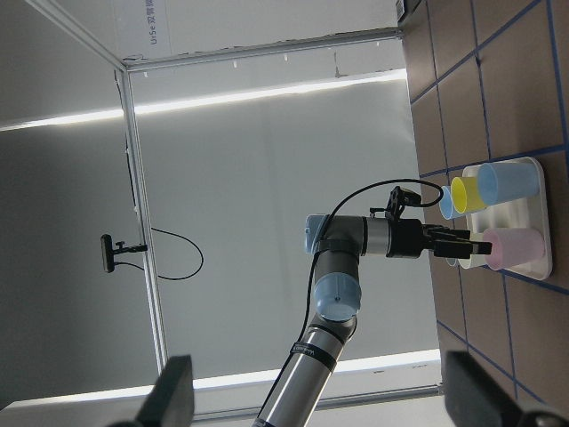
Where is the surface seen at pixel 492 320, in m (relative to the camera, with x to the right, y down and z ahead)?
(0.479, 0.248, 0.957)

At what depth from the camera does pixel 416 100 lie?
128.2 centimetres

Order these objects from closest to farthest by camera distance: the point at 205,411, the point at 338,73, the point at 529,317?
1. the point at 529,317
2. the point at 205,411
3. the point at 338,73

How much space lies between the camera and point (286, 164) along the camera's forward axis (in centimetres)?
255.8

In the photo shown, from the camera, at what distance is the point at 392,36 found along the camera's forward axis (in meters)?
1.382

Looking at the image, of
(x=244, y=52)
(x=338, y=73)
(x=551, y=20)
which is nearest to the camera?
(x=551, y=20)

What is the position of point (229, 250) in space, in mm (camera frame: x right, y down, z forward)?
(-353, 230, 2579)

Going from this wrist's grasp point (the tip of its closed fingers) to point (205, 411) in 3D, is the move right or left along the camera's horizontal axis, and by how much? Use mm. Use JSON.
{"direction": "left", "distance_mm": 318}

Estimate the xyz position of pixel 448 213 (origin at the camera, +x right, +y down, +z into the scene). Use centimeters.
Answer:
(36.7, 0.1, 93.7)

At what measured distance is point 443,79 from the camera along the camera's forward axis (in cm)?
106.5

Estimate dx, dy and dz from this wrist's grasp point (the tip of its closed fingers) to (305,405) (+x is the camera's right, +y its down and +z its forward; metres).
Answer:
(0.019, 0.256, 0.517)

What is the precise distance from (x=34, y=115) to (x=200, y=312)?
1615 mm

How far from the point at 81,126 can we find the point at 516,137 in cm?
250.4

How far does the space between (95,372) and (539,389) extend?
100.88 inches

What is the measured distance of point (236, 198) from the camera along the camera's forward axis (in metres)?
2.572

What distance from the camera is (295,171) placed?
2557 mm

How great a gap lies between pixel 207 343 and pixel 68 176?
53.61 inches

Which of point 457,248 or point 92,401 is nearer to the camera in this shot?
point 457,248

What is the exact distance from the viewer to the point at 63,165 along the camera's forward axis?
2574 mm

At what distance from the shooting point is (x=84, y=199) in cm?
257.2

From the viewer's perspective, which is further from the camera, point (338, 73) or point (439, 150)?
point (338, 73)

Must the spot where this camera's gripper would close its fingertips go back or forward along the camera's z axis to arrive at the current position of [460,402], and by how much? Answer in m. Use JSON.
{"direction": "back", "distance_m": 0.027}

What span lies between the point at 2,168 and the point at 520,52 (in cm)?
289.1

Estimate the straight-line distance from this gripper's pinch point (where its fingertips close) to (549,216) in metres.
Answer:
0.696

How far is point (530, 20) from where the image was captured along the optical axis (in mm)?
680

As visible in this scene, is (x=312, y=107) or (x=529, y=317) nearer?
(x=529, y=317)

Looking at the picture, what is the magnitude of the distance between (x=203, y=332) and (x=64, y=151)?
4.665 feet
